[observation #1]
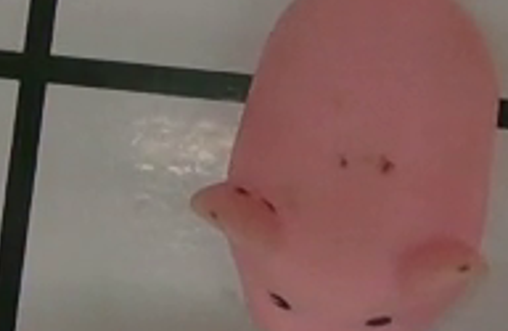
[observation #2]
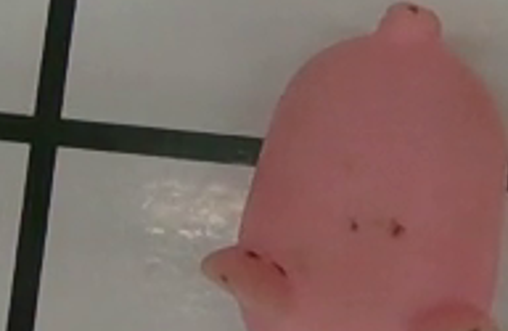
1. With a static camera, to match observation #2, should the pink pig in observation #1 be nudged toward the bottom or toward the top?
Toward the bottom
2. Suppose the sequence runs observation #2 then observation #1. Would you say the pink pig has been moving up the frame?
Yes
